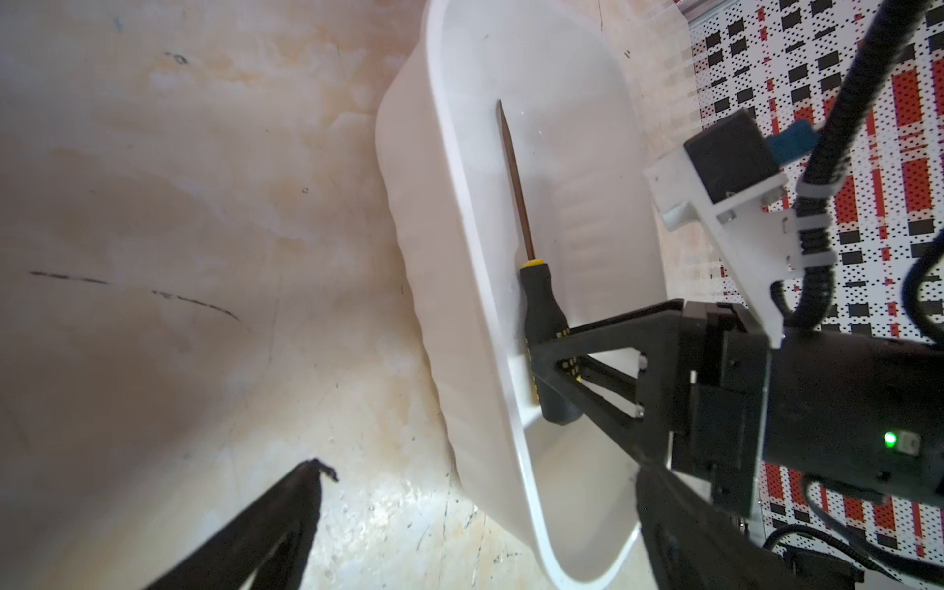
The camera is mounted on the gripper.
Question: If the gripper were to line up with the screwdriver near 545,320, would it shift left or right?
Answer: Right.

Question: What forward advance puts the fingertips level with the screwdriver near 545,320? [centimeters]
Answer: Approx. 10.8 centimeters.

